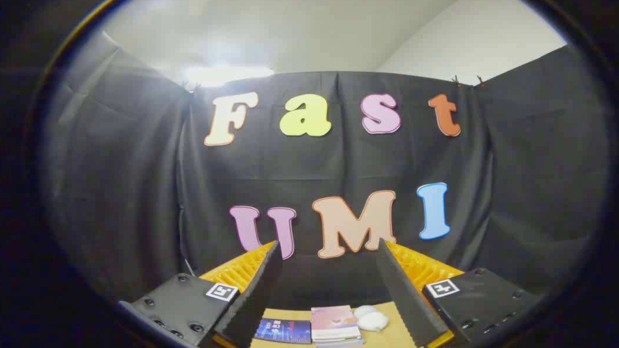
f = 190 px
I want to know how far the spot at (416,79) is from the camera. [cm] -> 92.5 cm.
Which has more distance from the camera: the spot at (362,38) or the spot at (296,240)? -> The spot at (362,38).
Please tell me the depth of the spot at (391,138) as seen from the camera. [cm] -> 83.2 cm.
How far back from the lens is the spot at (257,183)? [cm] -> 83.2 cm.
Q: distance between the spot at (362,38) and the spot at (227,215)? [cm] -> 235.6 cm.
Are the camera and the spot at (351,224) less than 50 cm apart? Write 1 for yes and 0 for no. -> 0
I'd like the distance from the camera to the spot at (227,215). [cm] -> 81.6 cm.
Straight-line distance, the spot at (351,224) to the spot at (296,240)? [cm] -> 24.4 cm.
